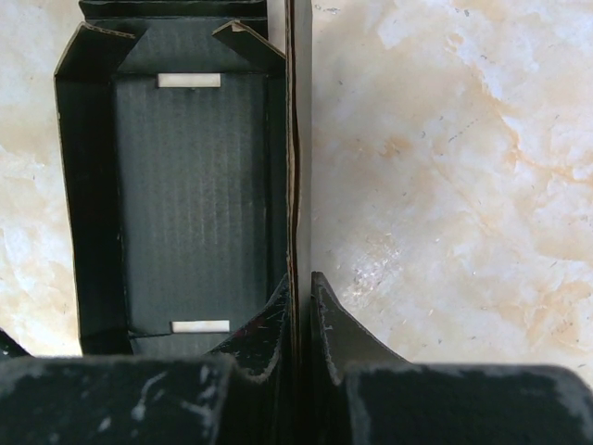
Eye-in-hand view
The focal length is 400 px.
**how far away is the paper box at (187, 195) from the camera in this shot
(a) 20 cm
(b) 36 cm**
a

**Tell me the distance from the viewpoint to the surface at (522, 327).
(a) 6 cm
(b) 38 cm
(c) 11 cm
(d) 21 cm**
d

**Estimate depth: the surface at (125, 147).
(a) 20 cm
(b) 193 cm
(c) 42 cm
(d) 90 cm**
a

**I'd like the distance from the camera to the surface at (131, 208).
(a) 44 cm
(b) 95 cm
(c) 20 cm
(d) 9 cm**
c

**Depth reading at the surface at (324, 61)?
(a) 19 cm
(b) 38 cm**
a

